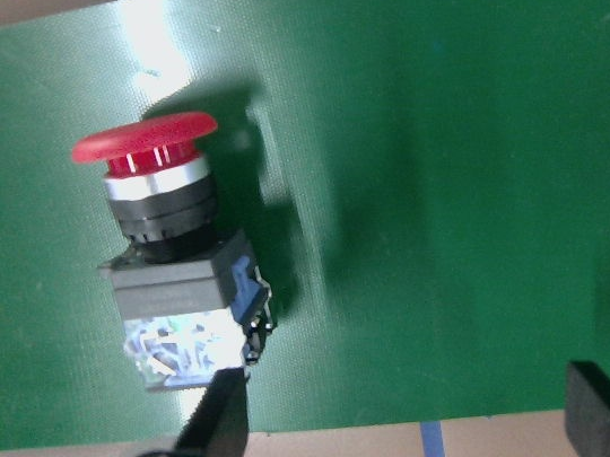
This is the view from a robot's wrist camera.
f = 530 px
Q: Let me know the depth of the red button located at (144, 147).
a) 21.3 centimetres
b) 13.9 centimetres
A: b
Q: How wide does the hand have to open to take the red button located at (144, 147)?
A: 1.4 centimetres
